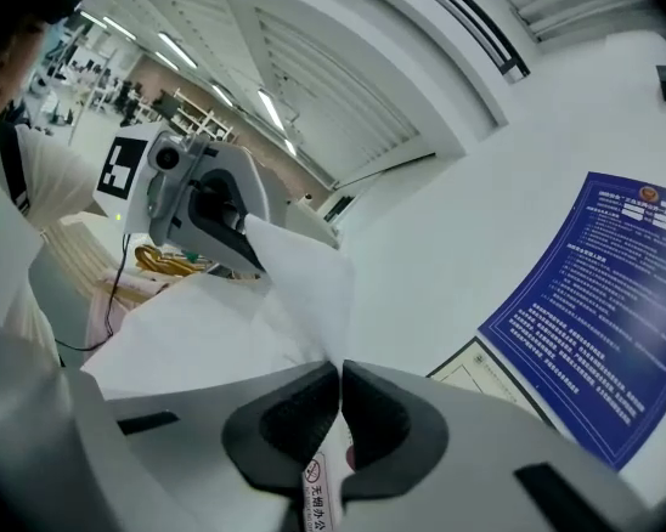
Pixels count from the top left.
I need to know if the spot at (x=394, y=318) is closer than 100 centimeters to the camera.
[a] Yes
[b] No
a
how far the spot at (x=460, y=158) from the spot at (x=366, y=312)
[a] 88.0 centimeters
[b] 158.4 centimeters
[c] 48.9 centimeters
a
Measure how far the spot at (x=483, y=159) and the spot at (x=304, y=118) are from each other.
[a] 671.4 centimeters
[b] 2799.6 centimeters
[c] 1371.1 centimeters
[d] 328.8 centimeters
d
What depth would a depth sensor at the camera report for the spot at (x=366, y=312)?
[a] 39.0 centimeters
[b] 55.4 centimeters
b
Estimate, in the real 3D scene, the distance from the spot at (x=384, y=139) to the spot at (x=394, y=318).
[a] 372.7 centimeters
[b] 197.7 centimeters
b
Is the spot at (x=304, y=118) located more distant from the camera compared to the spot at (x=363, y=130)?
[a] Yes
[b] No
a
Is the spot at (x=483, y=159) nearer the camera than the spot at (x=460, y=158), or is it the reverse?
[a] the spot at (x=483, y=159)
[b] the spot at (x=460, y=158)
a
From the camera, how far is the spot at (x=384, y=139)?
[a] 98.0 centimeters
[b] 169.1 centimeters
b
